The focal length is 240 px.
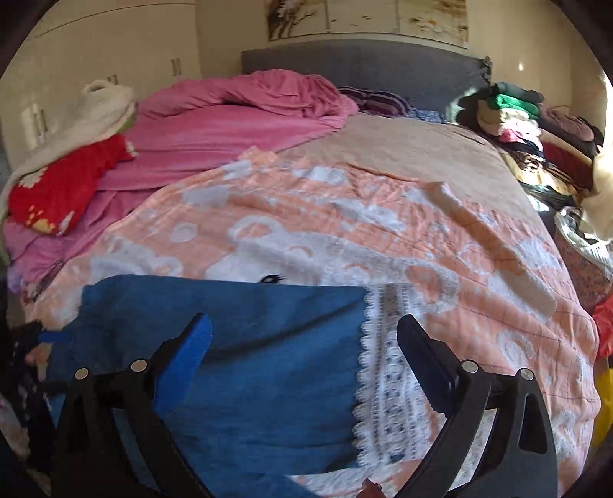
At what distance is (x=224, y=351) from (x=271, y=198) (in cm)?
29.3

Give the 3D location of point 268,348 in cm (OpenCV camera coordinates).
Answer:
(-3.6, 9.7, 22.3)

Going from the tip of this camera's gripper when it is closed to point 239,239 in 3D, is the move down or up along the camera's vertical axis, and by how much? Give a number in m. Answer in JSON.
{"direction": "up", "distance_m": 0.056}

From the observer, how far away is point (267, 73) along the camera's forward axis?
0.71 m

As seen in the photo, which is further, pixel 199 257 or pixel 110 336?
pixel 199 257

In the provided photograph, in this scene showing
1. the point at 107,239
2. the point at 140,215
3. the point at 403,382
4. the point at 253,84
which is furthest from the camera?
the point at 253,84

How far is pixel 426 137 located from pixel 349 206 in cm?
78.0

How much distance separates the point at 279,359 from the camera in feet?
0.71

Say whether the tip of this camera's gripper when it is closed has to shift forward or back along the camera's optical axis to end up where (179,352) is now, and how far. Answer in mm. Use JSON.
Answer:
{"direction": "back", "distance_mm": 53}

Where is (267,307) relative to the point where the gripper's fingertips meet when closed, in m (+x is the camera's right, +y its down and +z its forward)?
(-0.042, 0.026, 0.132)

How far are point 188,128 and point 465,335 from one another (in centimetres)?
75.5

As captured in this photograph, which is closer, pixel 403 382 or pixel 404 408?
pixel 404 408

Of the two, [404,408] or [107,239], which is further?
[107,239]

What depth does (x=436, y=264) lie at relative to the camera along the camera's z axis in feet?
1.00

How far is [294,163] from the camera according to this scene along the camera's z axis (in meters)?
0.59

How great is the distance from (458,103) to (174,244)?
1907 mm

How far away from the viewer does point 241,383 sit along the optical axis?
0.20 meters

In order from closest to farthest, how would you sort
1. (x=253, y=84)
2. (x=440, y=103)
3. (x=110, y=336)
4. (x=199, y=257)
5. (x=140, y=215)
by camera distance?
(x=110, y=336) → (x=199, y=257) → (x=140, y=215) → (x=253, y=84) → (x=440, y=103)

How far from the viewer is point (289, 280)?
30.6 cm

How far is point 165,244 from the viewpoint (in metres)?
0.40

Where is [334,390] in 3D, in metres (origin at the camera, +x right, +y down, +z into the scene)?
(0.030, 0.135, 0.199)

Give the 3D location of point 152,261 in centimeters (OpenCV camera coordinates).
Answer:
(-25.6, 1.7, 33.7)

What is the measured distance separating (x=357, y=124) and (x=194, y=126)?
0.81 m

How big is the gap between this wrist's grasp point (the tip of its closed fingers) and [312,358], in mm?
116

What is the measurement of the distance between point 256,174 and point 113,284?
404mm

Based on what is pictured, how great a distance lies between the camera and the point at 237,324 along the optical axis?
24.0 centimetres

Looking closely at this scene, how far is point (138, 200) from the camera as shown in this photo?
1.707 feet
